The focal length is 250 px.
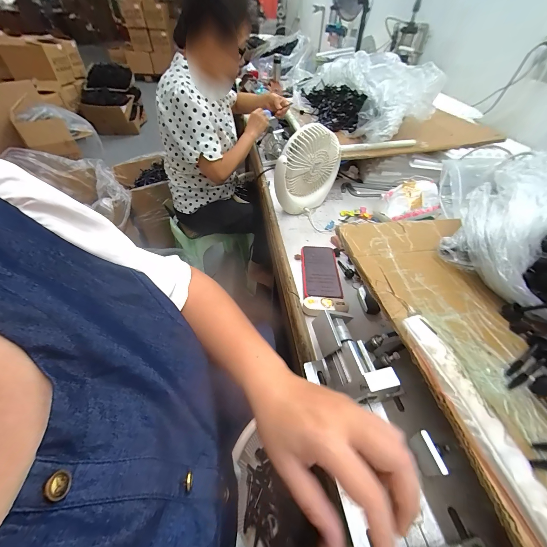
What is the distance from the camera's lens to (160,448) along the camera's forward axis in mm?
191

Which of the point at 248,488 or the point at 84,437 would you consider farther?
the point at 248,488

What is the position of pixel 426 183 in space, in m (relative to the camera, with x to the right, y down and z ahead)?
(0.397, -0.234, 0.639)

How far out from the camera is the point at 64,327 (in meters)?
0.177

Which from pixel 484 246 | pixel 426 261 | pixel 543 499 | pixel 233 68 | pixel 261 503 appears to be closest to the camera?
pixel 543 499

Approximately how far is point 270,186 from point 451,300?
0.647 metres

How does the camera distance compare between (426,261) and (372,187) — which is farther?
(372,187)

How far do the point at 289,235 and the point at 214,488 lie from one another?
20.84 inches

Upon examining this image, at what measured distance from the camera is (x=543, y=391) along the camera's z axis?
256mm

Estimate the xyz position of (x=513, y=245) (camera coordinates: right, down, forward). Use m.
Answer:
(0.303, -0.035, 0.311)

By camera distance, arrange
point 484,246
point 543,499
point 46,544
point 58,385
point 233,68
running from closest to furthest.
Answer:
point 46,544
point 58,385
point 543,499
point 484,246
point 233,68

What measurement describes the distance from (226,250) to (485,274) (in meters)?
1.386

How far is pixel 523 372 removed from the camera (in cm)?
26.9

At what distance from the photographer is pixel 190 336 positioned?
280 millimetres

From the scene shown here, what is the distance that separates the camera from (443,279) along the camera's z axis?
370 millimetres

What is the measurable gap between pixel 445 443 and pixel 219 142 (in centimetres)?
89.0

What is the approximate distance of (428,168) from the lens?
780 mm

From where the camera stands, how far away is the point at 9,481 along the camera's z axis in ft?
0.456

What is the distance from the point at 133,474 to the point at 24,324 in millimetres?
125

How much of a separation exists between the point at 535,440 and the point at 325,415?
0.207m

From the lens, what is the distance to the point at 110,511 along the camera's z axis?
152 mm

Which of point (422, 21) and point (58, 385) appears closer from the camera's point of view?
point (58, 385)

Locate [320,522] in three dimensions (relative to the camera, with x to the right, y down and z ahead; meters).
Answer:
(0.034, 0.180, 0.178)
